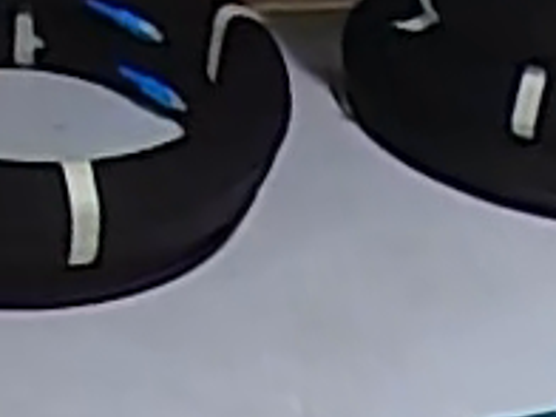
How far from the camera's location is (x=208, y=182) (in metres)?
0.851

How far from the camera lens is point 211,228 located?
0.862 m

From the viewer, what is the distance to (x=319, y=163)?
100.5 centimetres

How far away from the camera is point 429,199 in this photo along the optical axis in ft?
3.262

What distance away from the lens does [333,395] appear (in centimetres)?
81.9

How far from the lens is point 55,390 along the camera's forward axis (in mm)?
796

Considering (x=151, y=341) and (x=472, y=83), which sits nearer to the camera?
(x=151, y=341)

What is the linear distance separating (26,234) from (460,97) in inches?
11.64

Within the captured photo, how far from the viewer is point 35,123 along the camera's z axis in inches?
41.32

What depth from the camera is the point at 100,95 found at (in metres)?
1.047

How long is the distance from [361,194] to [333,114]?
0.274 ft

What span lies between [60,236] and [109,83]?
0.246 m

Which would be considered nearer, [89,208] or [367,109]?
[89,208]

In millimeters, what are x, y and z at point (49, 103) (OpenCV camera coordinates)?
(-144, -66, 1055)

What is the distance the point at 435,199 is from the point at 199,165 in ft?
0.656

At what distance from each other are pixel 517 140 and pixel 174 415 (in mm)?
290

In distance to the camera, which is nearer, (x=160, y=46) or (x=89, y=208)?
(x=89, y=208)

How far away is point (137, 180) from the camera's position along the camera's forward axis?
83.4 cm

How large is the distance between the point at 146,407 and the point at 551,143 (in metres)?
0.310

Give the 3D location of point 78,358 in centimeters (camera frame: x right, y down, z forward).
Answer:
(-9.8, 7.4, 82.0)

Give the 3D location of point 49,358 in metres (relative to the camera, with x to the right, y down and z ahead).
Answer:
(-0.112, 0.074, 0.818)
